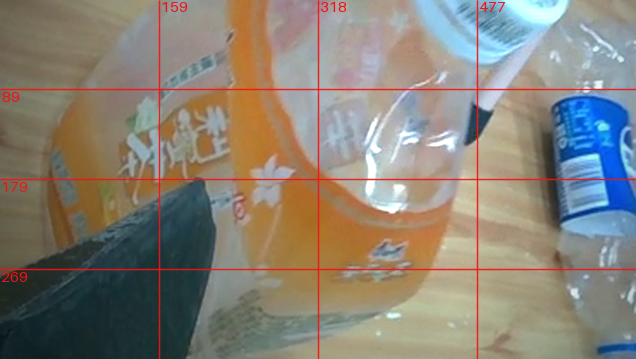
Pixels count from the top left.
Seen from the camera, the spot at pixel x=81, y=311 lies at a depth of 9.9 cm.
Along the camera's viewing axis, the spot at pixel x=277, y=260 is 17.3 cm out.
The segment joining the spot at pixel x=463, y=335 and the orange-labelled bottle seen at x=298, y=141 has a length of 24.3 cm.
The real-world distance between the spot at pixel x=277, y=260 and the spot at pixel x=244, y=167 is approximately 2.2 cm.
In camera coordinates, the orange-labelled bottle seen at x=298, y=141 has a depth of 16.8 cm.
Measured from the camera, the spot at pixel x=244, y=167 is 17.5 cm away.
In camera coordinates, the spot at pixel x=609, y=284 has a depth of 42.5 cm.
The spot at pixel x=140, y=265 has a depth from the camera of 11.8 cm.
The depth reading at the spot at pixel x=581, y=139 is 43.5 cm.
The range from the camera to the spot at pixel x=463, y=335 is 38.0 cm.
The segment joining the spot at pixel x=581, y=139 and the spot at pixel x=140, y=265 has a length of 36.9 cm.
